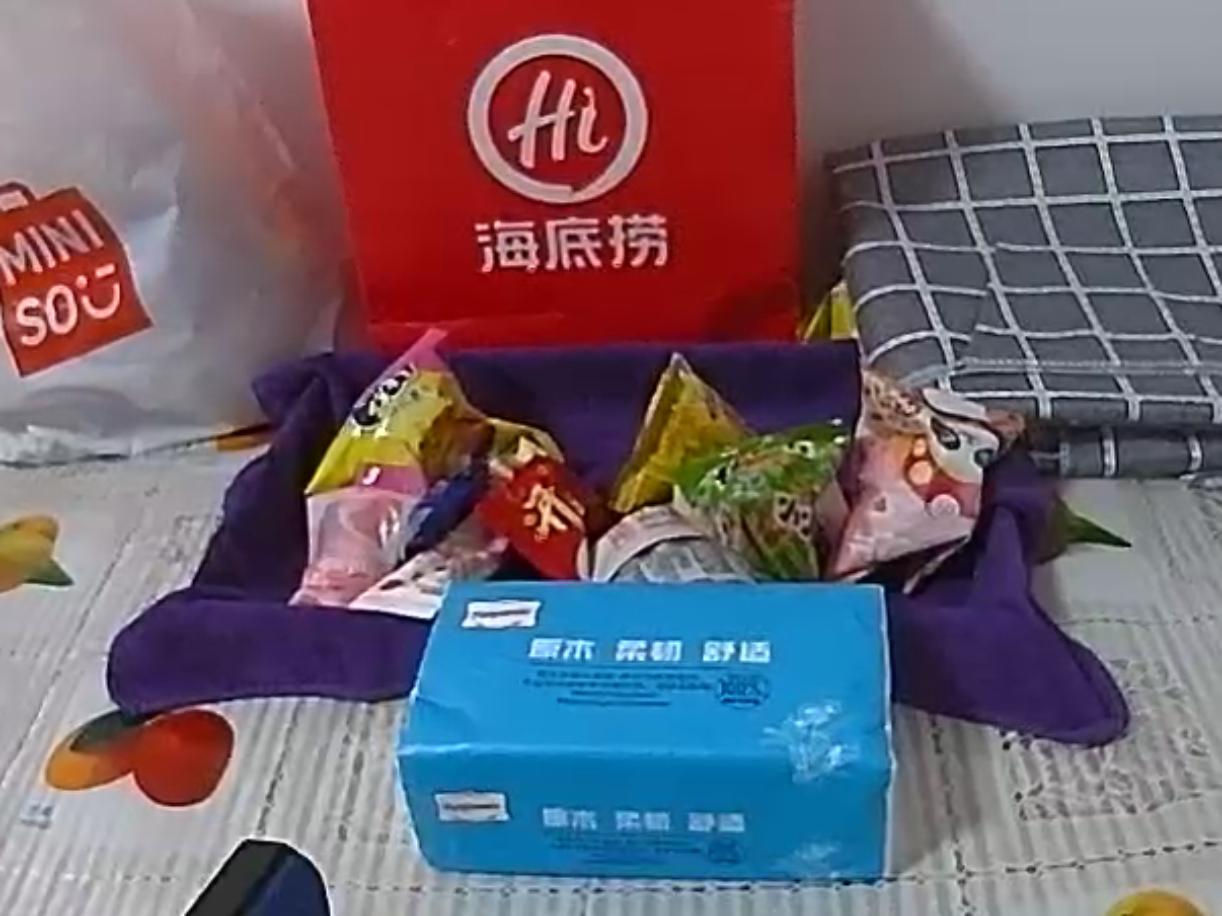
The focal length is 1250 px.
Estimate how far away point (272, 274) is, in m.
0.59
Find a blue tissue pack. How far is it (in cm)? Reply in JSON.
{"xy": [582, 724], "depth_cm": 37.5}
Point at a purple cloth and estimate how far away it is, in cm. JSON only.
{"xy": [975, 651], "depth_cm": 44.8}
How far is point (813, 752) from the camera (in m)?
0.37
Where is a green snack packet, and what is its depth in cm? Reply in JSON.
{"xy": [762, 495], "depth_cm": 46.8}
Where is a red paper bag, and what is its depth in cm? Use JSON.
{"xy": [548, 47], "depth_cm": 53.5}
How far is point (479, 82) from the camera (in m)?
0.54
